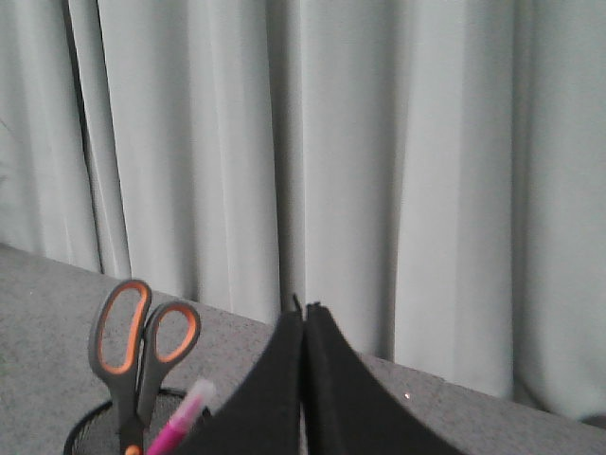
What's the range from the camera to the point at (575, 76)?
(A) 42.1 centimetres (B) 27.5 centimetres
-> A
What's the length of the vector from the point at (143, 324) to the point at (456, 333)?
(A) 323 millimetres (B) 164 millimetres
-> A
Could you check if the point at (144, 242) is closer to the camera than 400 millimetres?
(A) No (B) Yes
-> A
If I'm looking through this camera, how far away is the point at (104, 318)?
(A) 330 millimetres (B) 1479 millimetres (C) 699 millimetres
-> A
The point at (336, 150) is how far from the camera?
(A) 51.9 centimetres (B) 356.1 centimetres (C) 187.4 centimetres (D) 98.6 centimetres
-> A
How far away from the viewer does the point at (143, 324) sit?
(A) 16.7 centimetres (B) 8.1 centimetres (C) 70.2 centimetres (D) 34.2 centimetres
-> D
